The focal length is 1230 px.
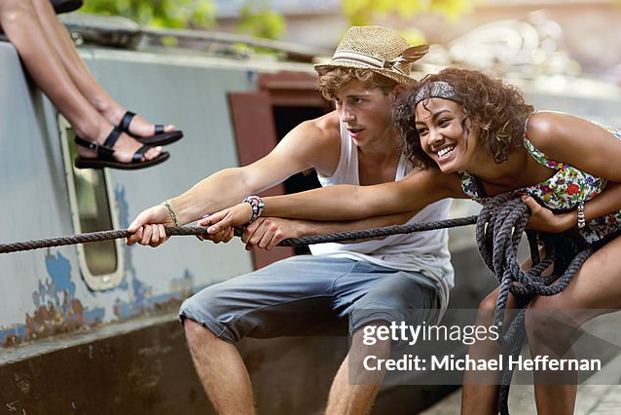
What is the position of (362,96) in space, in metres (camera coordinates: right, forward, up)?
(0.20, 4.68, 0.42)

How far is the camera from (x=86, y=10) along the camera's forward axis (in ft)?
33.9

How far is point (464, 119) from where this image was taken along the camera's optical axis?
14.2ft

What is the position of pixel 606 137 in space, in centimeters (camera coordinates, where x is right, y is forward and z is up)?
(103, 434, 24)

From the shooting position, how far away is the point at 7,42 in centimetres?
527

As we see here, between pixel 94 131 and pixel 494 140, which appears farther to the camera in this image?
pixel 94 131

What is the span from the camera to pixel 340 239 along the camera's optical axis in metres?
4.51

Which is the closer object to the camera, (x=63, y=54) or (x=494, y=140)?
(x=494, y=140)

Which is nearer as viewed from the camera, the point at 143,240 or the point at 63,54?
the point at 143,240

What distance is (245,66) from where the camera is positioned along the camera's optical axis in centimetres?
709

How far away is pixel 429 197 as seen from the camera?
4725 mm

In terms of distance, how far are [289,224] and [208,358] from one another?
1.92 feet

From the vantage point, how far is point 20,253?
16.6 feet

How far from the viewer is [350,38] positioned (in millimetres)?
4725

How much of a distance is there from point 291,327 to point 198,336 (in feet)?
1.36

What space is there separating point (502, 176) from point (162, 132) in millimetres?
1426

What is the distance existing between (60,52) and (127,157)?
0.59 meters

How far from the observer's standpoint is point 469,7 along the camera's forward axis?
1121 centimetres

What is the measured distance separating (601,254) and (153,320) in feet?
7.20

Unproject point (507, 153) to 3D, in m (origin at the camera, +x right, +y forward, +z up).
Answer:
(0.69, 4.38, 0.19)

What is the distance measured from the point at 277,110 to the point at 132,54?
137cm
